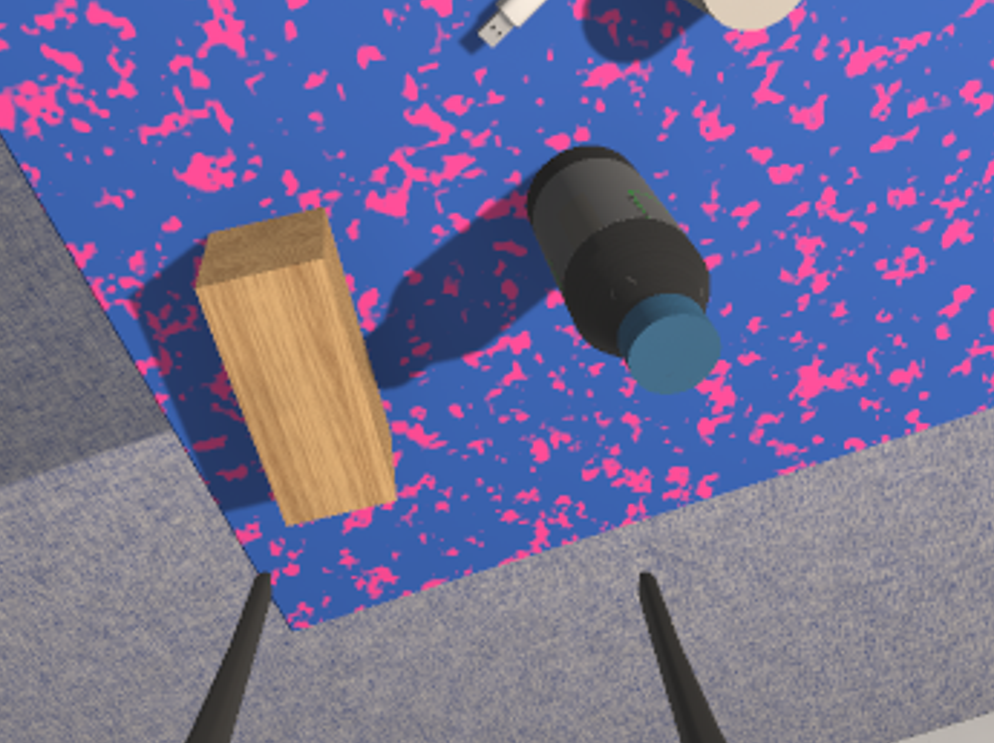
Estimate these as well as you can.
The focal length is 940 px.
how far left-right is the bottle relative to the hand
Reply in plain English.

My estimate is 56 millimetres right.

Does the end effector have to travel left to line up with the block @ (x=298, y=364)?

Yep.

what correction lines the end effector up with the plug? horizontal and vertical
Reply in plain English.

Jog 24 millimetres right and 94 millimetres up.

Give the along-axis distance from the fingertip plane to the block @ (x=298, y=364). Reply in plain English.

188 millimetres or so.

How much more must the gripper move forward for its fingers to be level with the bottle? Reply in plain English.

Around 146 millimetres to go.

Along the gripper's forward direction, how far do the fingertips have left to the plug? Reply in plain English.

212 millimetres or so.

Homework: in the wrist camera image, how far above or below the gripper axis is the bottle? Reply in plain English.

Move 12 millimetres up.

